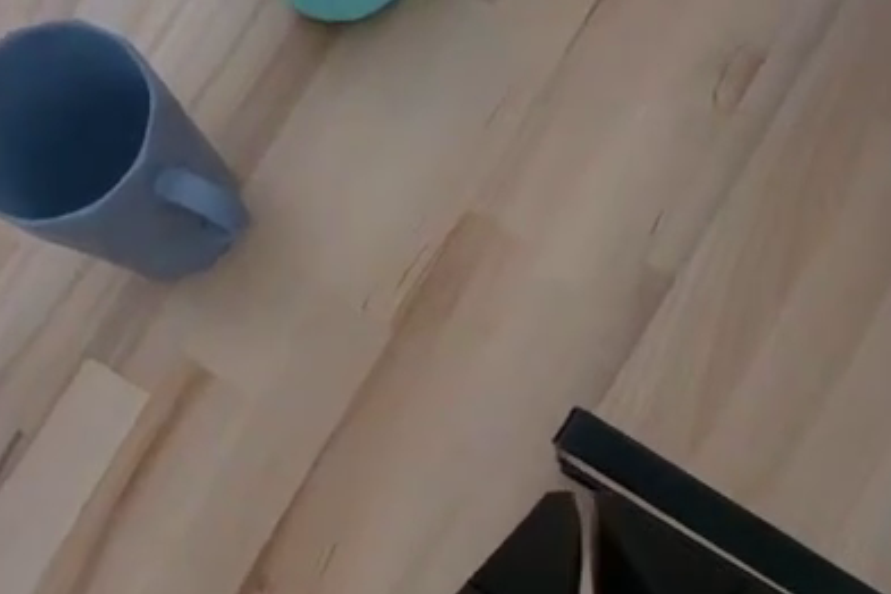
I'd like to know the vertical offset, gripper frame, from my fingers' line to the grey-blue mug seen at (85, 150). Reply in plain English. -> The vertical component of the grey-blue mug seen at (85, 150)'s offset from the gripper axis, in the wrist image, is 5.1 cm up.
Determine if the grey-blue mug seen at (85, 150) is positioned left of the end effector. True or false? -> True.
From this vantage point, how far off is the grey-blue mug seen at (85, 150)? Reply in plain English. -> The grey-blue mug seen at (85, 150) has a depth from the camera of 35.2 cm.
